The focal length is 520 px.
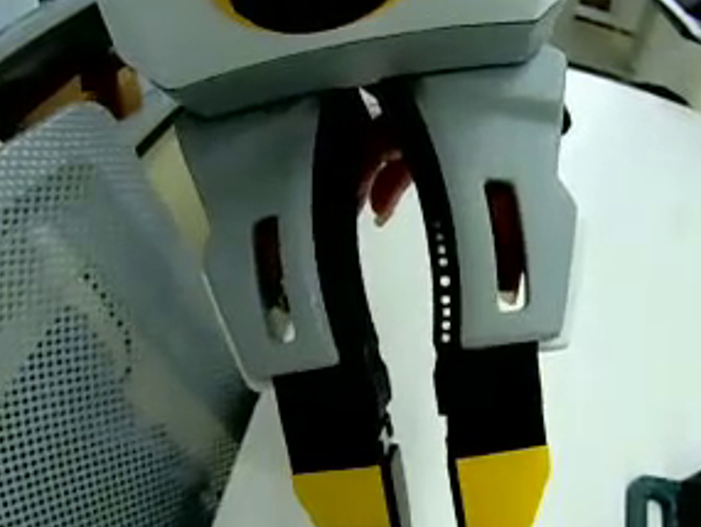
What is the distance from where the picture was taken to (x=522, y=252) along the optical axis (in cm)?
9.9

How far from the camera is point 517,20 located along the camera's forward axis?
7.4cm

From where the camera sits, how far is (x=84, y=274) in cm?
20.1

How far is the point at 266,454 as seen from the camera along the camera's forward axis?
8.80 inches

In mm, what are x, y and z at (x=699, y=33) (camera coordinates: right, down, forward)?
(401, -306, 490)

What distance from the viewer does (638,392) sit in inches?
9.60

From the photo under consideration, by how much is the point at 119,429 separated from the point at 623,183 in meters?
0.399

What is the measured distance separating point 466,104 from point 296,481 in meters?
0.087

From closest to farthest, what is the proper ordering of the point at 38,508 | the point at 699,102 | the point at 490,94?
the point at 490,94 < the point at 38,508 < the point at 699,102

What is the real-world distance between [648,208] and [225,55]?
1.257 ft

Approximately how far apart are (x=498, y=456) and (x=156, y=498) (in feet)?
0.605

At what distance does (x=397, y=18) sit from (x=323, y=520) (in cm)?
10.1

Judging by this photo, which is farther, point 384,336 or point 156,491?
point 384,336

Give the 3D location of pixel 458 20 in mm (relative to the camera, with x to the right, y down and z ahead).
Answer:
(15, -38, 73)

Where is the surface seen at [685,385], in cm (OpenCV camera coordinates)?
(18.9, 6.4, 24.7)

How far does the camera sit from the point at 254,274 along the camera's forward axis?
10.9 centimetres

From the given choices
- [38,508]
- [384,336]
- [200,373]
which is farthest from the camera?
[384,336]

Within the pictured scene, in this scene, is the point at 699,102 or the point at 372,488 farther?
the point at 699,102

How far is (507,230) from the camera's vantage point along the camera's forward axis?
100 millimetres

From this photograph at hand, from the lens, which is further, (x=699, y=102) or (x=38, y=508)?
(x=699, y=102)

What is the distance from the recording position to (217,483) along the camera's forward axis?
0.823ft

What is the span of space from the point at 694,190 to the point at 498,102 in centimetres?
40.6

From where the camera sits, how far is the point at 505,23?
0.245 ft
